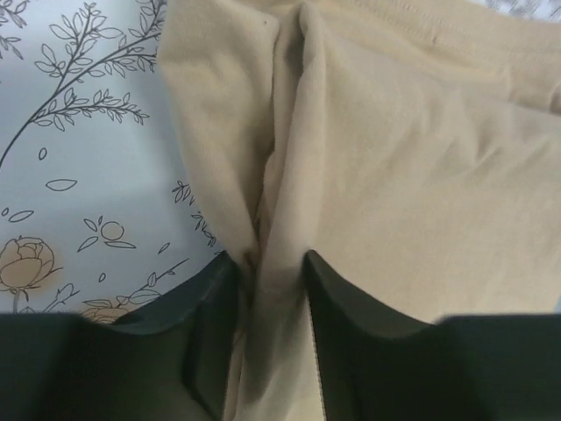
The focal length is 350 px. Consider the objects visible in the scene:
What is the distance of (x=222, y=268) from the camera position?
4.52 inches

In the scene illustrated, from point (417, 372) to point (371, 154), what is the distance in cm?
12.0

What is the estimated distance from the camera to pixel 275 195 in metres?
0.129

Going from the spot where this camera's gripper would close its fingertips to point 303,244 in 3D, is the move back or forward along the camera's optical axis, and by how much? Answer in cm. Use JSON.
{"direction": "back", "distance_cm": 1.9}

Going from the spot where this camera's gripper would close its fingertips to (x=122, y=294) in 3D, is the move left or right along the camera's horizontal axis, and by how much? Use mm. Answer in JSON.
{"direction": "left", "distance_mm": 59}

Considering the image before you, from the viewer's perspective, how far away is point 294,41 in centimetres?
12.8

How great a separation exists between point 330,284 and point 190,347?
0.046 metres

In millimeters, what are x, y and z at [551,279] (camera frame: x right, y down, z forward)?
(186, 44, 226)

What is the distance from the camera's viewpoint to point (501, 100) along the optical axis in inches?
7.40

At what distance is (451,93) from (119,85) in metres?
0.148

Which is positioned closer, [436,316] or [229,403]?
[229,403]

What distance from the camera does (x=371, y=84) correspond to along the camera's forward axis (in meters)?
0.140

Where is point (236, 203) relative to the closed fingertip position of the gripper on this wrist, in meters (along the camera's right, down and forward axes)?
(-0.012, -0.022, -0.024)

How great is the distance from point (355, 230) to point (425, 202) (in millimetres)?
43

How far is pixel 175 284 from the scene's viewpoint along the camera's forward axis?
0.145m

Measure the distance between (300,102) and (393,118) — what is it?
4.7cm

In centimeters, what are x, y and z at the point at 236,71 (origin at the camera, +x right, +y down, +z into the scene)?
(-1.3, -5.0, 12.0)

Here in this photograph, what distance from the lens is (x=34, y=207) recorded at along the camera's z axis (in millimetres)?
114

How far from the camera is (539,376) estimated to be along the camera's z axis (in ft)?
0.100

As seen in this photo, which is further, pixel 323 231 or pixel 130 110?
pixel 323 231

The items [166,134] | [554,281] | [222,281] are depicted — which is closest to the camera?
[222,281]

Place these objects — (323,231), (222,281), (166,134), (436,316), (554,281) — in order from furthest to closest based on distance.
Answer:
(554,281) → (436,316) → (323,231) → (166,134) → (222,281)

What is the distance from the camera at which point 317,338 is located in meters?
0.110

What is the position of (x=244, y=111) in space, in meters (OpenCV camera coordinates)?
(-0.010, -0.037, 0.126)

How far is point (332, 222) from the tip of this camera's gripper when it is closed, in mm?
32

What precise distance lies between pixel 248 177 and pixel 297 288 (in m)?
0.047

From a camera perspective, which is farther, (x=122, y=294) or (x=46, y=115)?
(x=122, y=294)
